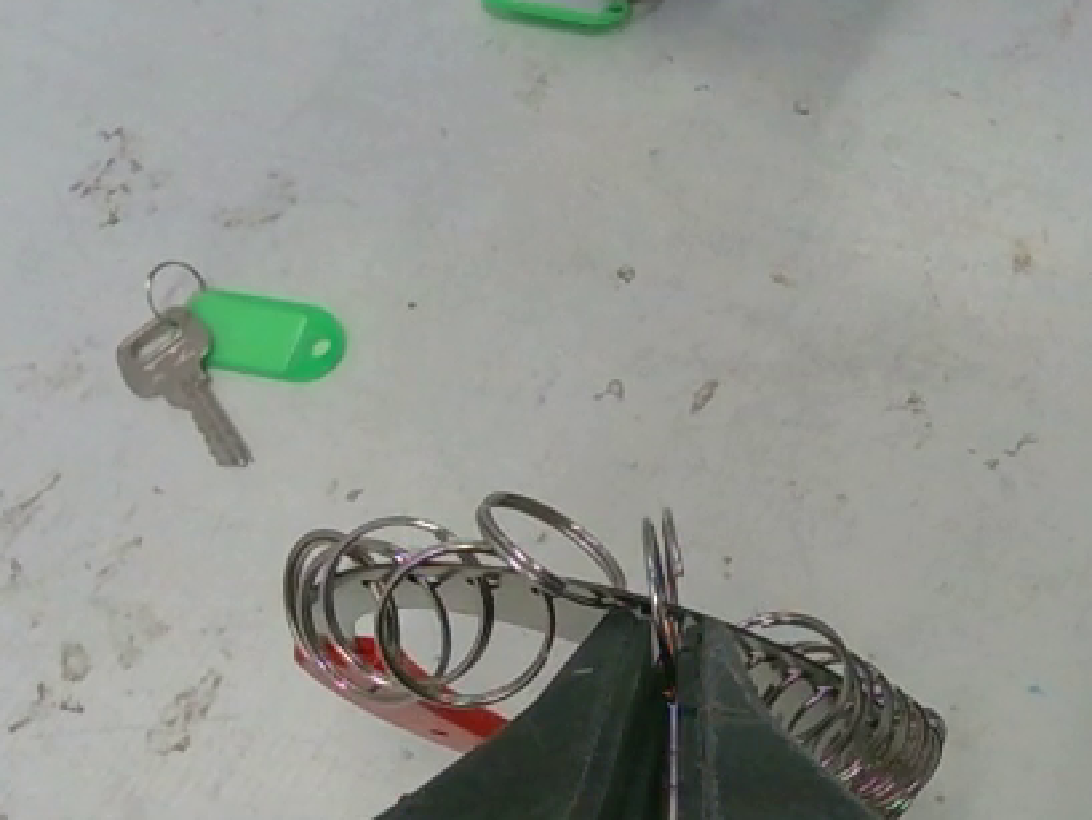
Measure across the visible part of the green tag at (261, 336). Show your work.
Actual span ≈ 3.9 cm
Endpoints: (205, 327), (342, 350)
Apparent span = √((342 - 205)² + (350 - 327)²) = 139 px
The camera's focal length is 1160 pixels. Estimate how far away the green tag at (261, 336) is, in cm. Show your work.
Depth = focal length × actual span / apparent span = 1160 × 3.9 / 139 = 32.5 cm
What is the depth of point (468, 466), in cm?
29.5
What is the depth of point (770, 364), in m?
0.304
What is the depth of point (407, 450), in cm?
29.7
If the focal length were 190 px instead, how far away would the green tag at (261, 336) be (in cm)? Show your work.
Depth = focal length × actual span / apparent span = 190 × 3.9 / 139 = 5.3 cm
